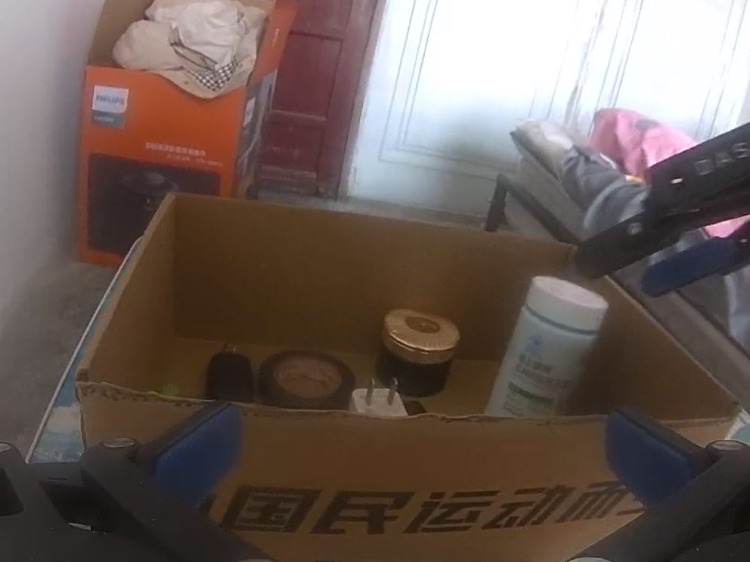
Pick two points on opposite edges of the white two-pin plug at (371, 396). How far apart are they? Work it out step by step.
Real size ≈ 2.9 cm
Opposite edges: (352, 393), (404, 403)
Size in pixels = sqrt((404 - 352)^2 + (403 - 393)^2) = 53 px
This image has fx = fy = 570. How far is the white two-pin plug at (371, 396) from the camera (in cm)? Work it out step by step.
Distance from the camera = focal length * real size / size in pixels = 570 * 2.9 / 53 = 31.2 cm
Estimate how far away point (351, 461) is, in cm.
20.2
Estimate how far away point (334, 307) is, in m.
0.406
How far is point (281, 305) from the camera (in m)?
0.397
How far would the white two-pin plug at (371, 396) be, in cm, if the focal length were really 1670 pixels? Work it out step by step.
Distance from the camera = focal length * real size / size in pixels = 1670 * 2.9 / 53 = 91.4 cm
